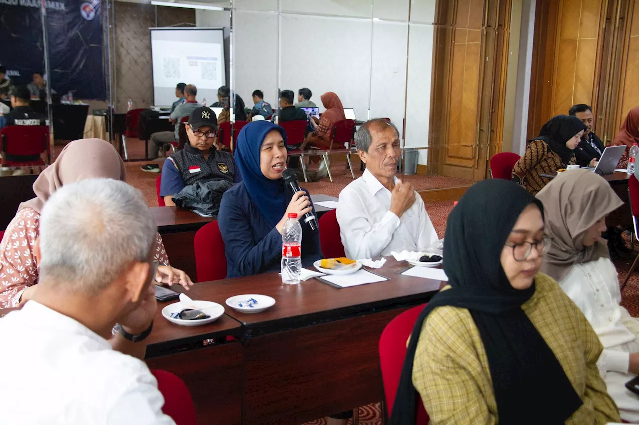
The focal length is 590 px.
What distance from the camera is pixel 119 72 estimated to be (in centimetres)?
683

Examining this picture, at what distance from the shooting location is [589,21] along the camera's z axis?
9.00m

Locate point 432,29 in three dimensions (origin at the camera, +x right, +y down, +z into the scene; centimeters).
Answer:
(157, -255, 823)

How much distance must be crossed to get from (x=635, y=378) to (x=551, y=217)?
660mm

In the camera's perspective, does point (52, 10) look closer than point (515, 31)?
Yes

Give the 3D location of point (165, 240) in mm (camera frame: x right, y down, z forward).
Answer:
(-938, 172, 3613)

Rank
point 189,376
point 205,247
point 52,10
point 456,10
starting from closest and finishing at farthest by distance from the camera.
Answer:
point 189,376
point 205,247
point 52,10
point 456,10

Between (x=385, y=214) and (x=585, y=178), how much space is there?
1138 millimetres

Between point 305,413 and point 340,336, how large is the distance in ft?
1.05

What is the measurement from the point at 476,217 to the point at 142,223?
88cm

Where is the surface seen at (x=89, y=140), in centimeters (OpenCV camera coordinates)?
(-91, -28, 233)

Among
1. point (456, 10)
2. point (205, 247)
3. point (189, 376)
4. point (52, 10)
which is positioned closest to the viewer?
point (189, 376)

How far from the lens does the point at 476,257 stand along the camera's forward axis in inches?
62.9

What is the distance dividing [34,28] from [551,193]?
5760mm

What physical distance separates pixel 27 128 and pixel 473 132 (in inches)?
233

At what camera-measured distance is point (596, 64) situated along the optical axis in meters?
8.94

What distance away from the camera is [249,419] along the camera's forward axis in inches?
83.6

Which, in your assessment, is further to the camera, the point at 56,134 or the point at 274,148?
the point at 56,134

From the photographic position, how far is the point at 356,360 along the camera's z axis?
2.36 m

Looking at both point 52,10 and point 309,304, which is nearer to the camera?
point 309,304

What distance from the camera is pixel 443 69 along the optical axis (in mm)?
8586

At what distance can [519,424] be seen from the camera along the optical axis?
1547 mm

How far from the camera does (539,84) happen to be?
966 centimetres
